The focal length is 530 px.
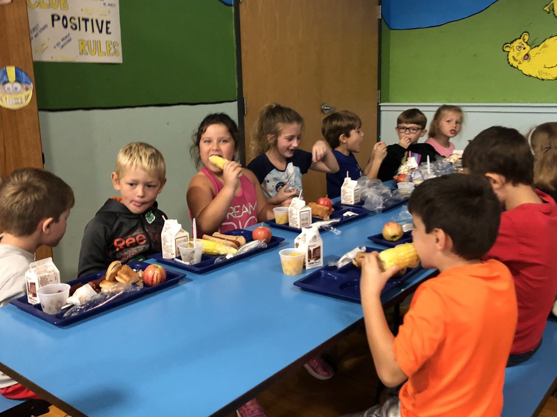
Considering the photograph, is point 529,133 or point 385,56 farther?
point 385,56

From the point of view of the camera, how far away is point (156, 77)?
3735 millimetres

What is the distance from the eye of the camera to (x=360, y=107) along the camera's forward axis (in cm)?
560

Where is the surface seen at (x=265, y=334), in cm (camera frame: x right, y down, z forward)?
(-3, 32, 136)

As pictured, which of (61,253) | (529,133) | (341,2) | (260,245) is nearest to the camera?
(260,245)

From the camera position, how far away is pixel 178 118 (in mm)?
3908

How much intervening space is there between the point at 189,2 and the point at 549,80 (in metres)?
3.35

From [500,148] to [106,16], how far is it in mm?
2674

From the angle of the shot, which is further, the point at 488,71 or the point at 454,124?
the point at 488,71

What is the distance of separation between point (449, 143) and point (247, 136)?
5.58 feet

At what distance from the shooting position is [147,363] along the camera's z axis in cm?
122

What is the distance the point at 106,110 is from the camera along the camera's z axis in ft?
11.4

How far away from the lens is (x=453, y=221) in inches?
50.8

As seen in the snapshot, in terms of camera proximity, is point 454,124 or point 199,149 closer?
point 199,149

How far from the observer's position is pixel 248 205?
9.14 feet

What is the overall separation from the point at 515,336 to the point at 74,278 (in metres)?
2.73

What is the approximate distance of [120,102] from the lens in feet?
11.6

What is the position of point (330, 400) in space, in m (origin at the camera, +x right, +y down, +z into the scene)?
(0.25, 0.93, 2.59)

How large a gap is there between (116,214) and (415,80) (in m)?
4.43

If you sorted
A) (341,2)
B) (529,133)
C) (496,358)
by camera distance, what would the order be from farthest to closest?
(341,2) → (529,133) → (496,358)

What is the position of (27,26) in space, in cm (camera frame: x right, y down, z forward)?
(-128, -93, 267)

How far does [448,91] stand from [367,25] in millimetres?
1091

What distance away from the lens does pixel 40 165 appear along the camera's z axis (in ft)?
9.18
